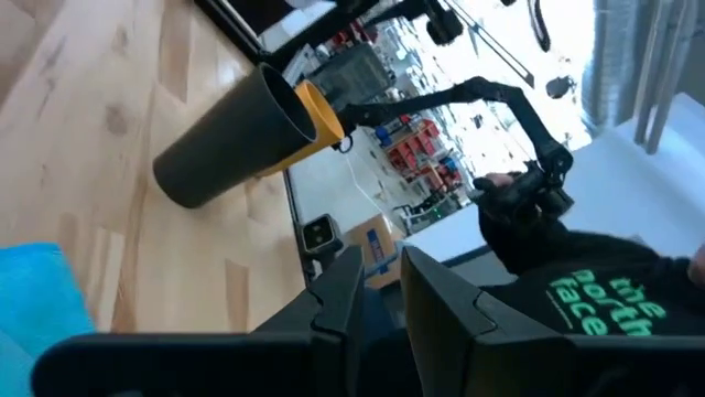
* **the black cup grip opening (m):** 0.064
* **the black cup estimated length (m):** 0.148
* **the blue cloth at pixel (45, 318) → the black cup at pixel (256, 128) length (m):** 0.174
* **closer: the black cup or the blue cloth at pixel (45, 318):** blue cloth
